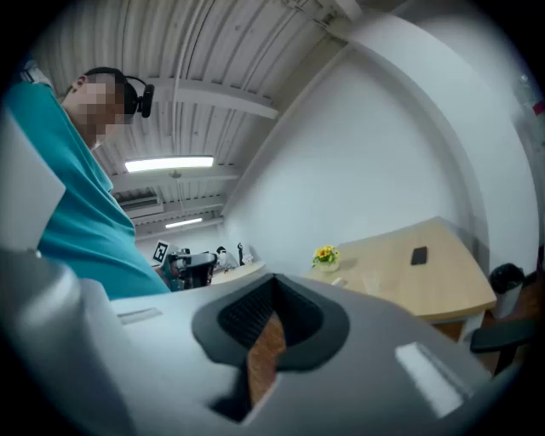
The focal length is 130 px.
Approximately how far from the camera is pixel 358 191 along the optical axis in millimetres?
1129

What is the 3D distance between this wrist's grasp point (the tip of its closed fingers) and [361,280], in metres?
0.642

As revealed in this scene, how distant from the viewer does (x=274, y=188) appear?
6.978 ft

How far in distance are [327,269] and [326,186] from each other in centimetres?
95.9

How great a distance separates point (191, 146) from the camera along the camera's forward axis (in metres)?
1.846

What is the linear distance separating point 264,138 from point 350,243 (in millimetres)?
1924

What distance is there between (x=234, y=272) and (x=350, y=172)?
2.142m

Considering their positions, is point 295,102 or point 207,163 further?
point 207,163

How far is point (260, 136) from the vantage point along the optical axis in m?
1.971

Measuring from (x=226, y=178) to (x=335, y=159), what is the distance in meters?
2.267

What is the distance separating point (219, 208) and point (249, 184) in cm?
278.1

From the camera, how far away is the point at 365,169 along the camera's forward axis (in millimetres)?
1023

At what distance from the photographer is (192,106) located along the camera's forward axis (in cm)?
122.4

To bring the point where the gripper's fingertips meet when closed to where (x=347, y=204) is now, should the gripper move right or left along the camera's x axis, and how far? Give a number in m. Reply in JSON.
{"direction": "right", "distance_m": 0.777}

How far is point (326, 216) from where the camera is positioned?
147.1 centimetres

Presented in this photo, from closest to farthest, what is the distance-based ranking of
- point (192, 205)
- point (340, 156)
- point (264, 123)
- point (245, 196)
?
point (340, 156)
point (264, 123)
point (245, 196)
point (192, 205)

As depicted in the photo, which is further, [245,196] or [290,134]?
[245,196]

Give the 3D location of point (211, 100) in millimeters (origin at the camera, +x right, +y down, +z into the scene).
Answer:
(-703, -1261, 1070)

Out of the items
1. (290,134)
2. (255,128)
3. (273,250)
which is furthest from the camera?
(273,250)

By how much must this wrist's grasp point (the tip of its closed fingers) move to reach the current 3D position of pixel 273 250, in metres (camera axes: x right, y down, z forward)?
(-0.010, 0.687, 2.394)

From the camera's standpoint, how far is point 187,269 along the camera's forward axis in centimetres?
28.2

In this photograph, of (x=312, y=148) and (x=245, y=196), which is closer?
(x=312, y=148)

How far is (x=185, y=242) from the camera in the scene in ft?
14.602

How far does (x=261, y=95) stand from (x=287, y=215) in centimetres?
185.2

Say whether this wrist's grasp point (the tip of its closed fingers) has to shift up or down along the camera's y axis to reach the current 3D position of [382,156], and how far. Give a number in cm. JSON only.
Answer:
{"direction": "up", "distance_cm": 55.6}

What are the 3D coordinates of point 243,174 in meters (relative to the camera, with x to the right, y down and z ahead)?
(-0.655, -0.848, 2.640)

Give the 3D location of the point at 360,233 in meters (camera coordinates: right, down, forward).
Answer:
(0.888, 0.207, 1.175)
